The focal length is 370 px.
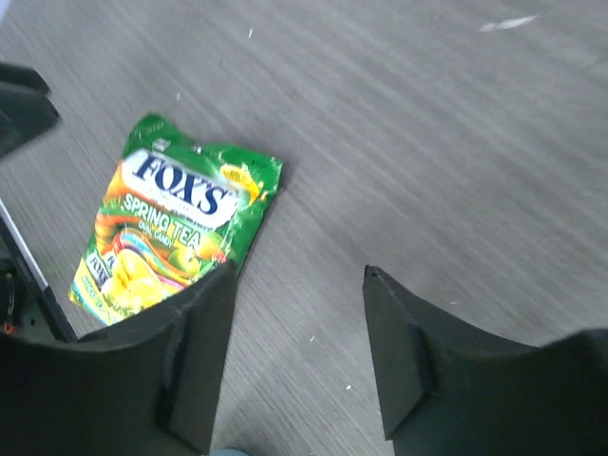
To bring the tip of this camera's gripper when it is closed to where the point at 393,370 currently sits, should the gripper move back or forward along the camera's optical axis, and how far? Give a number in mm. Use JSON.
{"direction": "back", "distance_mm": 51}

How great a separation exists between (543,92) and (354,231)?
0.117 metres

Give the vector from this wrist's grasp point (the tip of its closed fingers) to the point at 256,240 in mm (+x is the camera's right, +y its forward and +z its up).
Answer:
(-30, 96, 9)

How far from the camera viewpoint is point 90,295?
0.272 meters

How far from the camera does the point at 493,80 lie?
188mm

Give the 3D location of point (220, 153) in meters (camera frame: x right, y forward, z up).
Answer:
(-0.054, 0.239, 0.048)

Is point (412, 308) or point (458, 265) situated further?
point (458, 265)

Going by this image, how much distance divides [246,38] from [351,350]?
215 millimetres

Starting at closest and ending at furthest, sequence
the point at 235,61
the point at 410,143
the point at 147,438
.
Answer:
the point at 147,438 < the point at 410,143 < the point at 235,61

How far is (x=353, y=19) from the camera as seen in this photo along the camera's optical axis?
0.221 m

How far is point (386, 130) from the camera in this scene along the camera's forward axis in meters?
0.211

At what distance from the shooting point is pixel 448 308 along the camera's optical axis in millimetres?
193

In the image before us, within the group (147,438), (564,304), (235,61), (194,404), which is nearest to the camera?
(147,438)

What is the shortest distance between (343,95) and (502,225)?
0.115m

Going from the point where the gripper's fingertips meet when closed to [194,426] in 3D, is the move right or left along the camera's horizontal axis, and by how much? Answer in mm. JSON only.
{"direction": "left", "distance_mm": 26}

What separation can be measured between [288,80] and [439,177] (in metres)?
0.115

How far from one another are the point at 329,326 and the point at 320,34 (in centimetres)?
17.9

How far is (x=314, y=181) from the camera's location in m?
0.229

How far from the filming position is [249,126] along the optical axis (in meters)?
0.251

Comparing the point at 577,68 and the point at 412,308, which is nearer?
the point at 412,308

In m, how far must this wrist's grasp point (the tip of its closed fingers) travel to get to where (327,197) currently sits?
0.085

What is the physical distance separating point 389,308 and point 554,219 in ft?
0.399

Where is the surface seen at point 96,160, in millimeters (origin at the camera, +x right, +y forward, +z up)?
(-179, 317, 58)

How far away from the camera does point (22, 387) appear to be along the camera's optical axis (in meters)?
0.042

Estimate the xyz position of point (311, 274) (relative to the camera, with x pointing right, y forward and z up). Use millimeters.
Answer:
(3, 227, -28)

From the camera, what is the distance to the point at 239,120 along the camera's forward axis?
0.834 ft
